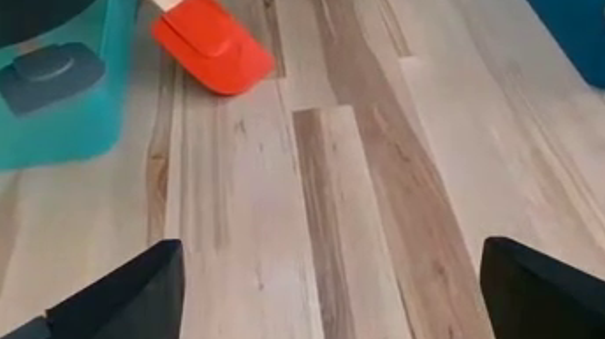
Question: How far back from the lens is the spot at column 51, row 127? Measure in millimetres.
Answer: It's roughly 364 mm from the lens.

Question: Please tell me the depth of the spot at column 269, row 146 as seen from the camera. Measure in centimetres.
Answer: Around 39.5 cm.

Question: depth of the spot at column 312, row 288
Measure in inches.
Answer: Depth: 12.5 in.

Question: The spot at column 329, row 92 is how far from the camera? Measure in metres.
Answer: It's about 0.430 m away.

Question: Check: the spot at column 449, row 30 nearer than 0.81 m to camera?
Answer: Yes.

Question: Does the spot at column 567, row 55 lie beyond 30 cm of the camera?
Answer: Yes.

